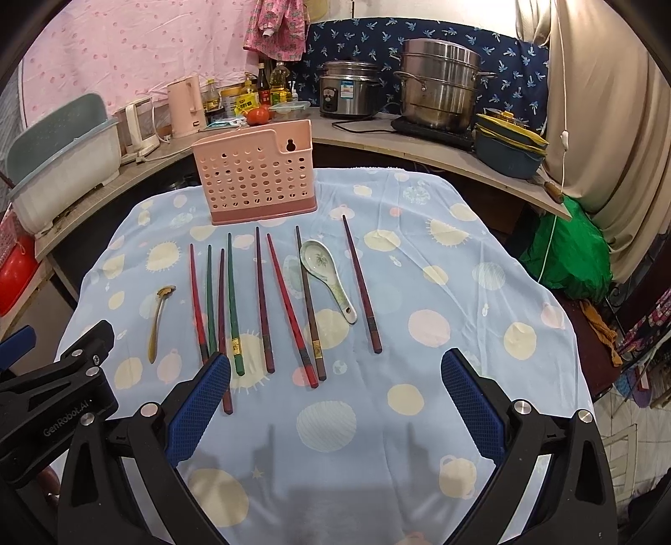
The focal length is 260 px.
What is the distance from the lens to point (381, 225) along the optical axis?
0.385 metres

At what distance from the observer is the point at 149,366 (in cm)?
21.8

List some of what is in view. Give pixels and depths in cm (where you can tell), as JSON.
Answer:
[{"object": "pink perforated utensil holder", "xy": [256, 174], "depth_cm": 35.5}, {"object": "gold spoon", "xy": [158, 319], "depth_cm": 26.3}, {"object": "green bag", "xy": [566, 247]}, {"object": "white ceramic spoon", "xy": [329, 275], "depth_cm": 31.4}]

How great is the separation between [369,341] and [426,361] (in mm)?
59

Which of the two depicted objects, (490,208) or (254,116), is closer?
(490,208)

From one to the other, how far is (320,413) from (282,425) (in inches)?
1.33

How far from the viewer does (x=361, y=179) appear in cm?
47.4

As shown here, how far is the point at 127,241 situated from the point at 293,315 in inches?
15.41

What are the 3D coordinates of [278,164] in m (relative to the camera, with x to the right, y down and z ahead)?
(-0.087, -0.174, 0.353)

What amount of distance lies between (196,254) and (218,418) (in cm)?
25.2

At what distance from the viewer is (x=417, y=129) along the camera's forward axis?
0.712 meters

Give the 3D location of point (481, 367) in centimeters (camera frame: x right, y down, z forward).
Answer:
(14.2, 8.4, 21.9)

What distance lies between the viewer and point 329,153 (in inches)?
31.85

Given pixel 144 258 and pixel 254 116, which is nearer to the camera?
pixel 144 258

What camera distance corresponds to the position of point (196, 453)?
0.530ft

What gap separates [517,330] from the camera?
0.244 metres

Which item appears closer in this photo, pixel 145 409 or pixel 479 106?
pixel 145 409

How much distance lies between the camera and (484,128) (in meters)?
0.550
